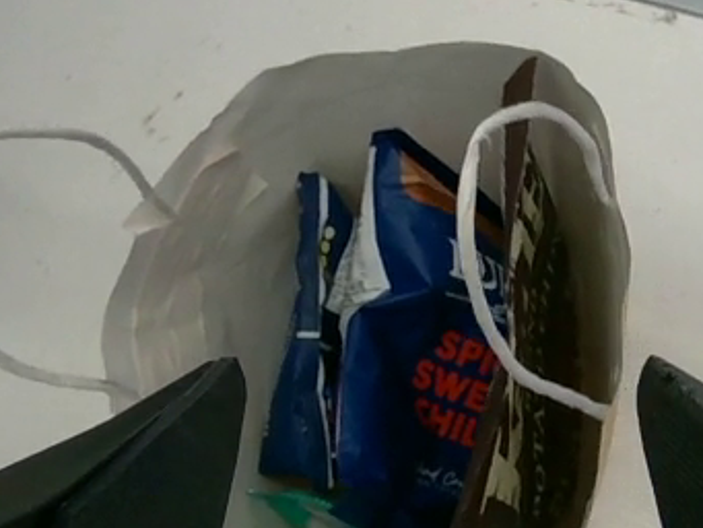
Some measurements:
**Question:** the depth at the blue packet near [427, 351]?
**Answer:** 14 inches

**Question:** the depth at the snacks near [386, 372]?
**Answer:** 13 inches

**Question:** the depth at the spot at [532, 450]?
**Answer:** 11 inches

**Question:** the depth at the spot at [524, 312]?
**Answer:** 11 inches

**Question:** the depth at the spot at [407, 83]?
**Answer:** 13 inches

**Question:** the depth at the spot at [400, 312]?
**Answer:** 14 inches

